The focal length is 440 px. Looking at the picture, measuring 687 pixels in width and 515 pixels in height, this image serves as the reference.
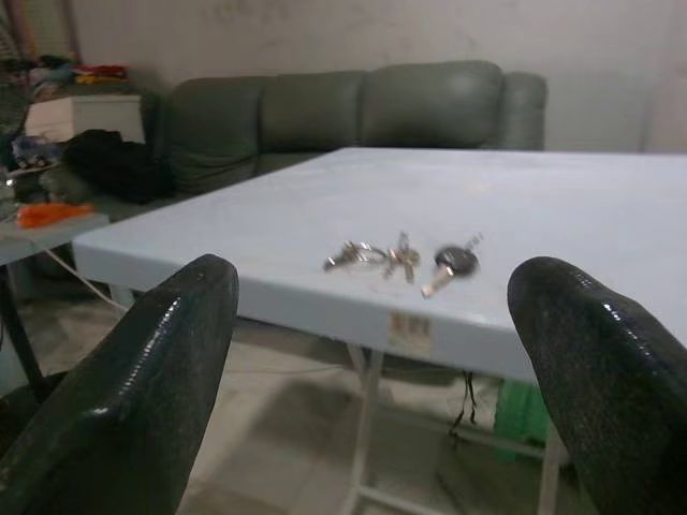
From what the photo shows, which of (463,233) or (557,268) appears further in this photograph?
(463,233)

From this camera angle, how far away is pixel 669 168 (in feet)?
2.556

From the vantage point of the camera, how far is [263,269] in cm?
40.4

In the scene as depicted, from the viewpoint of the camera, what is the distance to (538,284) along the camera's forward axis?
91 millimetres

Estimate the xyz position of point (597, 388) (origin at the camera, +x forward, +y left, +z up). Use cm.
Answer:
(7.0, -4.1, -2.2)

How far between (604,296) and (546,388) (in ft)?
0.077

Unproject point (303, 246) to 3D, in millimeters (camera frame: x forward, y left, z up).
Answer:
(457, 43, 6)

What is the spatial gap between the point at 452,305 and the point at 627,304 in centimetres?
26.3

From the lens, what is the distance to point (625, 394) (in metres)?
0.064

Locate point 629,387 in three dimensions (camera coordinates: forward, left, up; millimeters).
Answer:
(63, -42, -20)

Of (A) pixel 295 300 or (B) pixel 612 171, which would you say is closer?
(A) pixel 295 300

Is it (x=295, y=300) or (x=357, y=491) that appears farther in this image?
(x=357, y=491)

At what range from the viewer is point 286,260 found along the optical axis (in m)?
0.425

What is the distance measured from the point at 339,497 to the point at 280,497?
0.129 m

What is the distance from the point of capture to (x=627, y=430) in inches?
2.51

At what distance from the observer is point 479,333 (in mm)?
302

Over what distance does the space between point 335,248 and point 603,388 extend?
38.3 cm

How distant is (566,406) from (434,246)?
37.0 cm

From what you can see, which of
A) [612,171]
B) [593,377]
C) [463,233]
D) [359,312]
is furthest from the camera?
[612,171]

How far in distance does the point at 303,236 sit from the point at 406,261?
0.132m

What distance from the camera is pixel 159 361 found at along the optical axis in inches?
2.44

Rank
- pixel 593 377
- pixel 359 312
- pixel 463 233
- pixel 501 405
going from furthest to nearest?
pixel 501 405, pixel 463 233, pixel 359 312, pixel 593 377

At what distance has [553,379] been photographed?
8.4 cm
